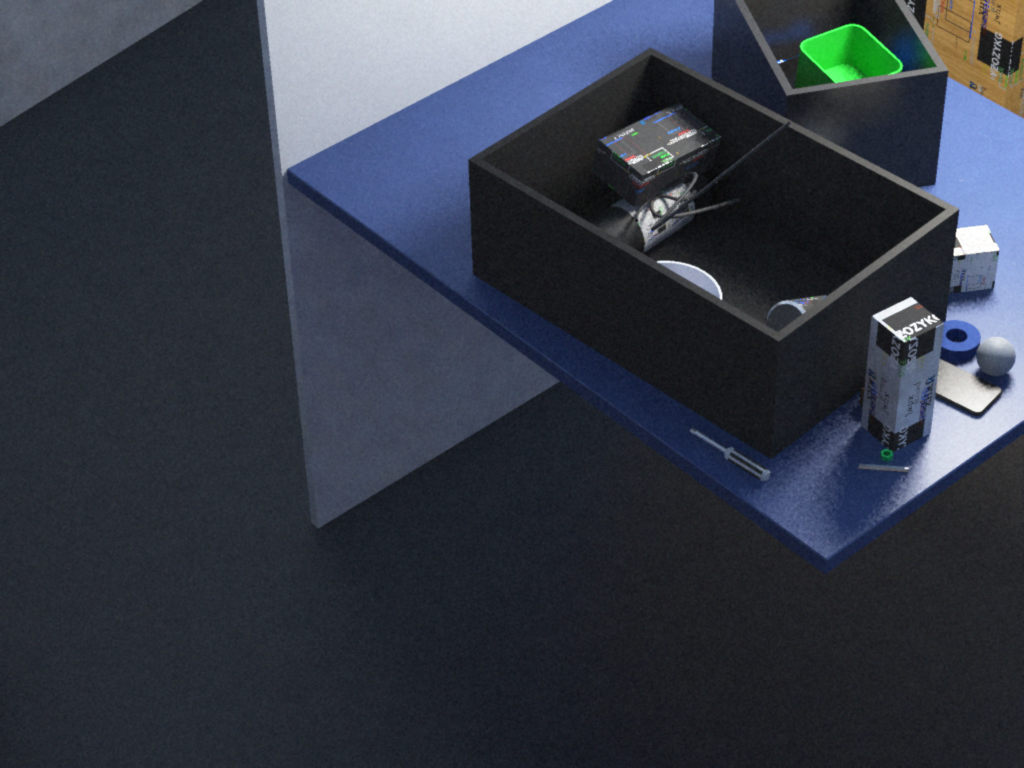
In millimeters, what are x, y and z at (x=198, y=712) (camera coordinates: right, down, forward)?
(-536, 561, 4290)

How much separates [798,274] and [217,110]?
212.3 cm

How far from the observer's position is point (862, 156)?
3.935 m

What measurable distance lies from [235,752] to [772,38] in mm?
1500

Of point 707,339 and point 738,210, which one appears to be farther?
point 738,210

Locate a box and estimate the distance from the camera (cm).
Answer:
(655, 153), 380.8 cm

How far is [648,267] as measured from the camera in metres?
3.526

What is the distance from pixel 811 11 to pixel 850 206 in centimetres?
56.4

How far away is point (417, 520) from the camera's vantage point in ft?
15.174

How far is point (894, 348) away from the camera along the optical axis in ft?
11.274

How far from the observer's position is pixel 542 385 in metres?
4.871

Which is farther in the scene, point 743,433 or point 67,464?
point 67,464

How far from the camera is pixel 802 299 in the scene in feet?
11.851

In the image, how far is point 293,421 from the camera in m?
4.834

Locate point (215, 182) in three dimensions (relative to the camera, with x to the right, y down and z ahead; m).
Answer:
(-0.639, -0.434, 5.407)

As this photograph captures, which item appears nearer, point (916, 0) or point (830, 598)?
point (830, 598)

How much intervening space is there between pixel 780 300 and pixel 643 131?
0.334 m

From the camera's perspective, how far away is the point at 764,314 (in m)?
3.773
